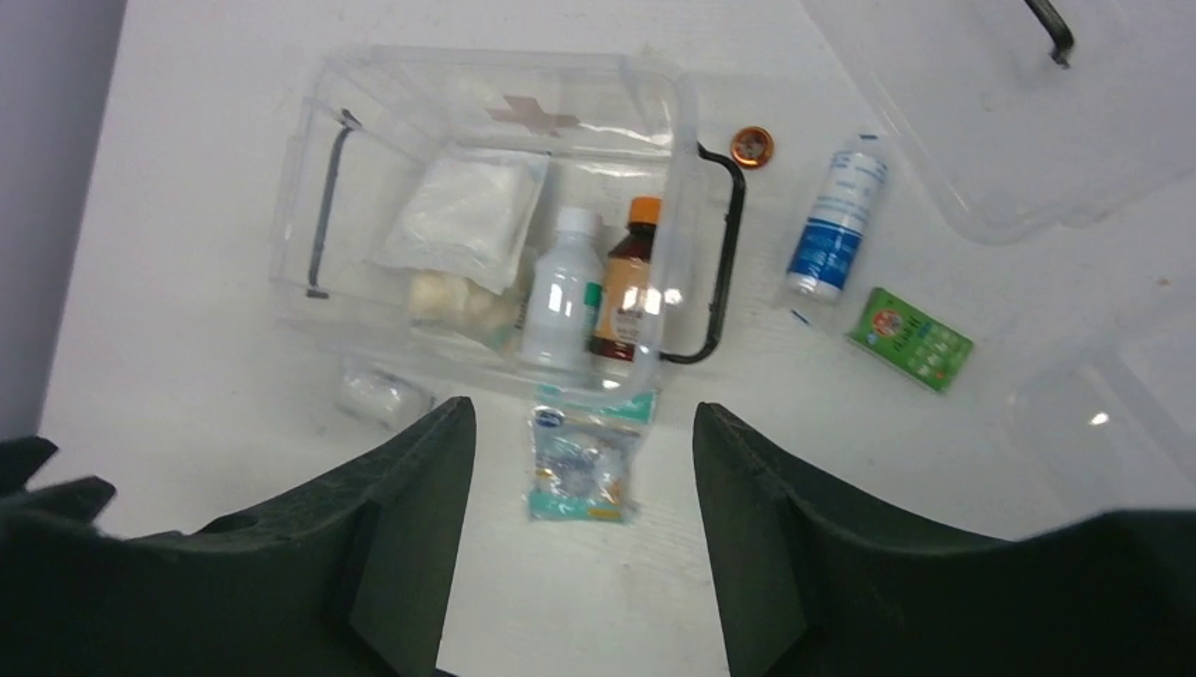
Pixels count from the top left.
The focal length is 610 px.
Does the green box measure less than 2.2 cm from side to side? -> No
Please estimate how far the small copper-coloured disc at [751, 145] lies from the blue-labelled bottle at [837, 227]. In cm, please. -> 8.0
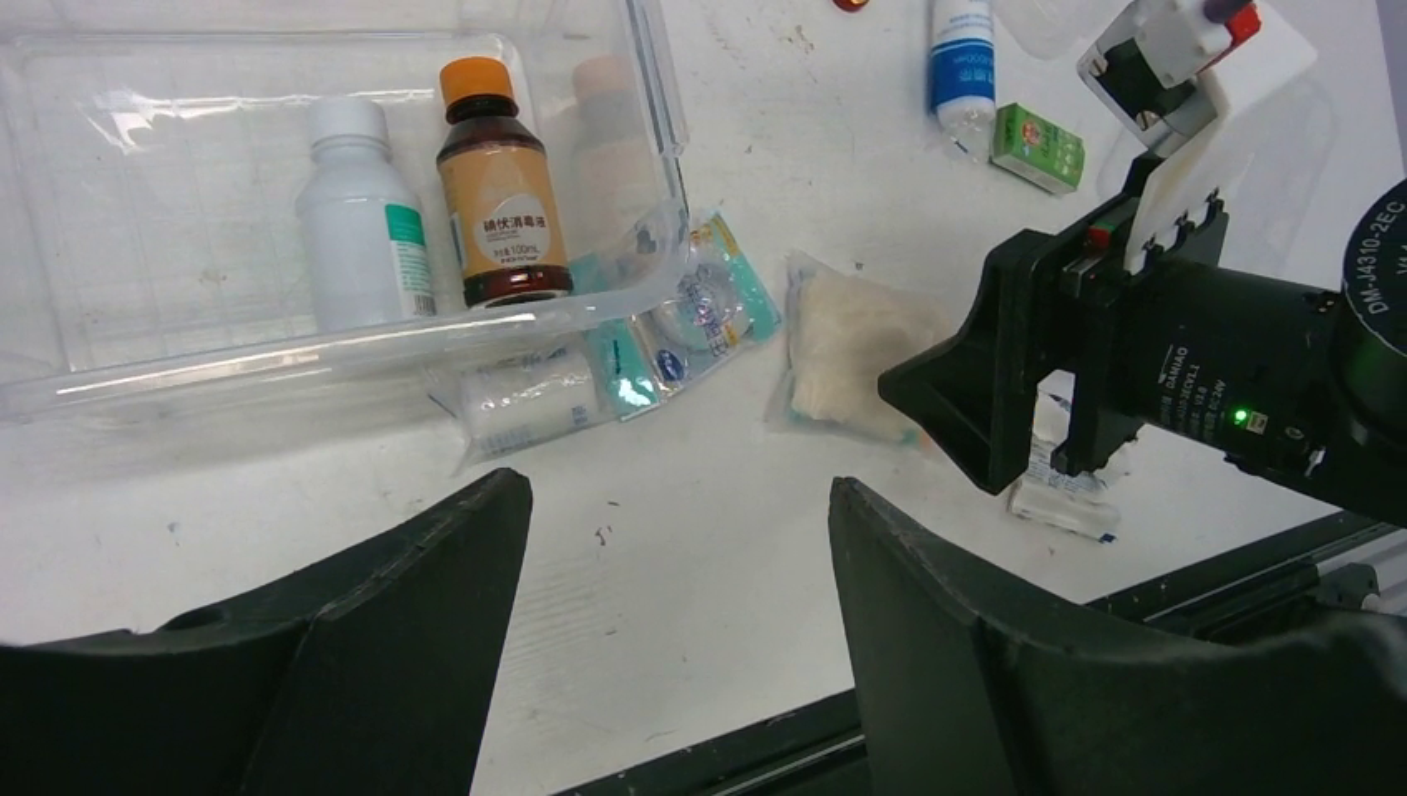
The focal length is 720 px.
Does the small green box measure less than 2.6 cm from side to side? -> No
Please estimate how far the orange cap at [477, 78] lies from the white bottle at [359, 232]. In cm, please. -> 8.2
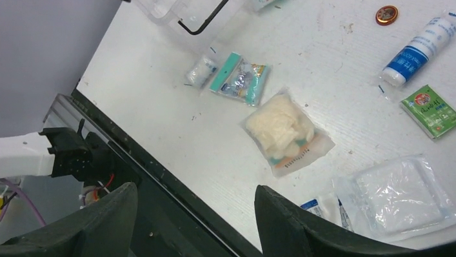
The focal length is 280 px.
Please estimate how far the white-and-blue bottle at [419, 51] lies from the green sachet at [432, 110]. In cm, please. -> 7.4
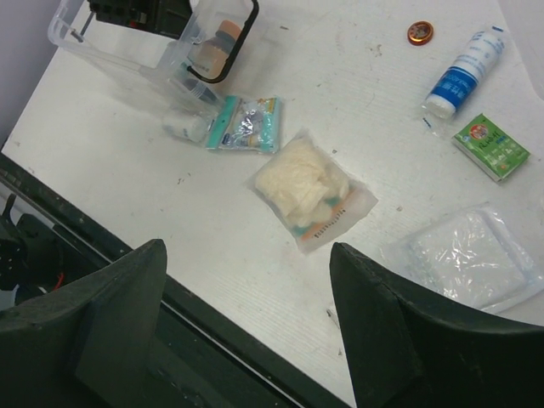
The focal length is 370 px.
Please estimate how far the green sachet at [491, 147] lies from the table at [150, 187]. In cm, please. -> 39.4
